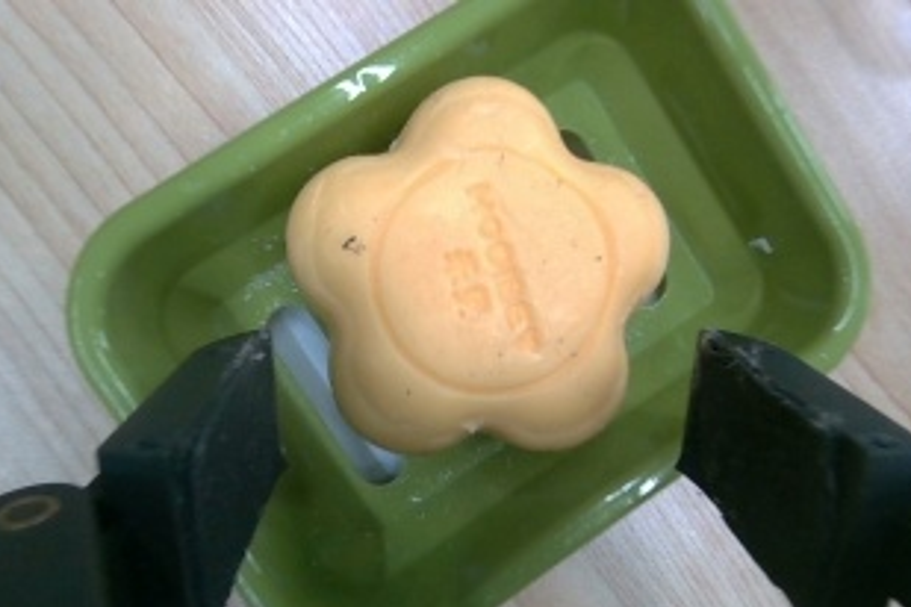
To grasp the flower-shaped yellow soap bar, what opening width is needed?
5.1 cm
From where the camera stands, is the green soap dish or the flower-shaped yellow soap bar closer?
The flower-shaped yellow soap bar
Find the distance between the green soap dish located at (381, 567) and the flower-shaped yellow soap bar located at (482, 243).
7.2 cm
